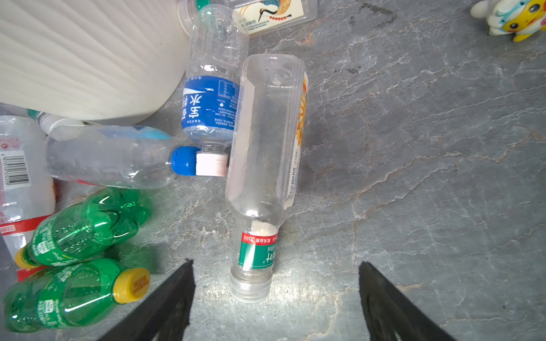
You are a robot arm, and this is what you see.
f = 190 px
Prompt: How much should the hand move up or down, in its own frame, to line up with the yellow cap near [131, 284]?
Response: 106 millimetres down.

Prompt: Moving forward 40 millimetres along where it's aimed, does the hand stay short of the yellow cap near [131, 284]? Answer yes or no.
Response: Yes.

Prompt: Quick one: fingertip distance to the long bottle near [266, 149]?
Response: 92 millimetres.

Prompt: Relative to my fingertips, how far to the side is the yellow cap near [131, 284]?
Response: 147 millimetres left.

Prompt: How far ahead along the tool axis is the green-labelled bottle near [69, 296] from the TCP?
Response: 56 millimetres.

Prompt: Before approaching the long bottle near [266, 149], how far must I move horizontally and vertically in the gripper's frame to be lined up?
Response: 6 millimetres left, then 25 millimetres up.

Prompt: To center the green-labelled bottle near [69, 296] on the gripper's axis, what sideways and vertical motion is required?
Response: 206 millimetres left, then 110 millimetres down.

